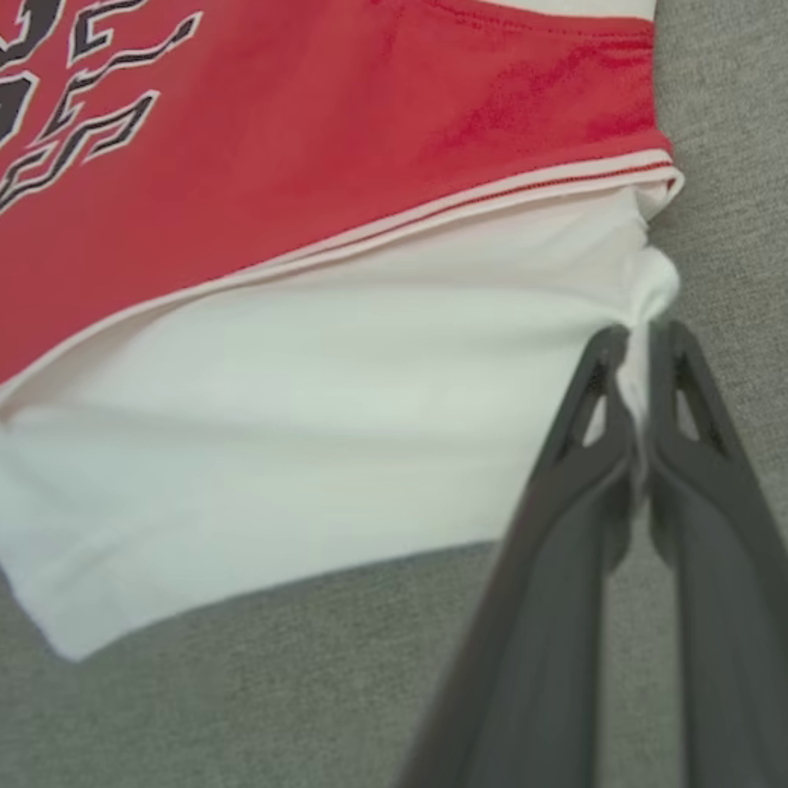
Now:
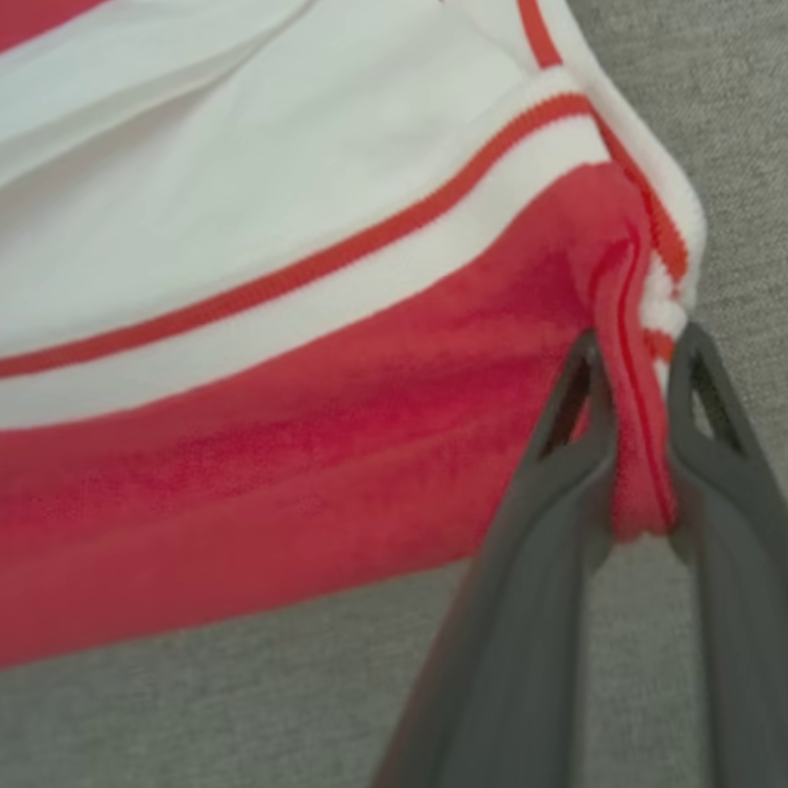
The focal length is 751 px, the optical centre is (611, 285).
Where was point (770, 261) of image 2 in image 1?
[756, 185]
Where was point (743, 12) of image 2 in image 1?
[731, 29]
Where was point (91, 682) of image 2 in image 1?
hidden
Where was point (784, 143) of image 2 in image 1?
[762, 109]
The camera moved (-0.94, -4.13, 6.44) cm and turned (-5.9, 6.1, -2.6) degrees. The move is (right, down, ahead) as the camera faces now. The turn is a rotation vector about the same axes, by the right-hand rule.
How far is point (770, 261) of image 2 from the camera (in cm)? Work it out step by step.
In image 1: (756, 185)
Lens distortion: small
With the camera's turn undone = (756, 185) rotated by (5.9, -6.1, 2.6) degrees = (682, 112)
Disparity in y = 112 - 261 = -149 px
Pixels from centre = 112 - 285 = -173 px
Depth = (focal length * move down - pixels from centre * move ahead) / disparity = (751 * (-4.13) - (-173) * 6.44) / (-149) = (-3101.63 - (-1114.12)) / (-149) = -1987.51 / (-149) = 13.3 cm
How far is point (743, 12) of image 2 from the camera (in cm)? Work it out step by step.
In image 1: (731, 29)
Lens distortion: small
With the camera's turn undone = (731, 29) rotated by (5.9, -6.1, 2.6) degrees = (667, -53)
Disparity in x = 667 - 743 = -76 px
Pixels from centre = 667 - 611 = 56 px
Depth = (focal length * move right - pixels from centre * move ahead) / disparity = (751 * (-0.94) - 56 * 6.44) / (-76) = (-705.94 - 360.64) / (-76) = -1066.58 / (-76) = 14.0 cm
